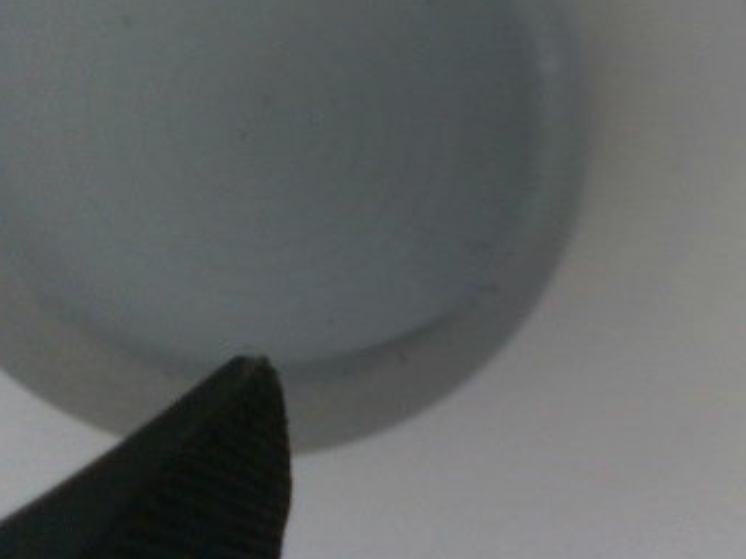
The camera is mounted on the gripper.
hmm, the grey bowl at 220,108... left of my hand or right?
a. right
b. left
b
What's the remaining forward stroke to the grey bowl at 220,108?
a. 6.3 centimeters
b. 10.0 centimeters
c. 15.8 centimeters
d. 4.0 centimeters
c
